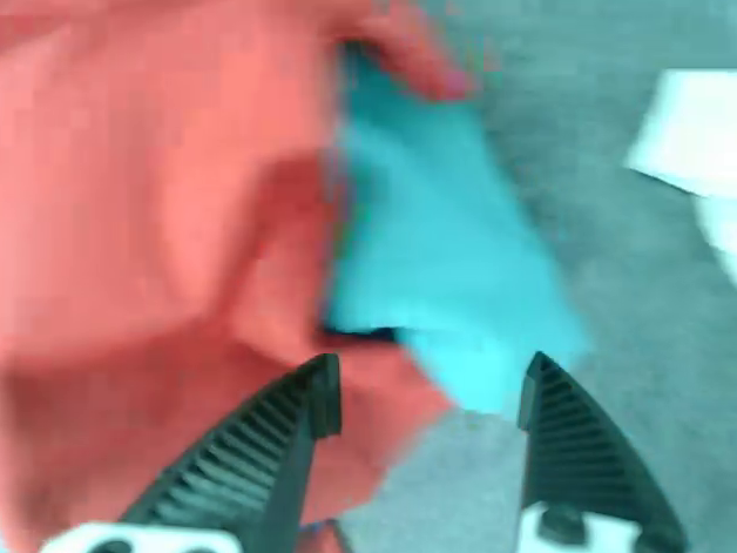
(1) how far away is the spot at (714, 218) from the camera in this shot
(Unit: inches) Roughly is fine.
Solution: 7 inches
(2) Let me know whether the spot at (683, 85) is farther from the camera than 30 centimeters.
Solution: no
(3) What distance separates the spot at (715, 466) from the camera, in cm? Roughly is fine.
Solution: 21 centimeters
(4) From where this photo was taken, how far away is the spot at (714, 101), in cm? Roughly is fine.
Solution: 17 centimeters
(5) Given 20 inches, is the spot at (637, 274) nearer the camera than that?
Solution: yes
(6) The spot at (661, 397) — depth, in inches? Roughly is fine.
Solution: 8 inches
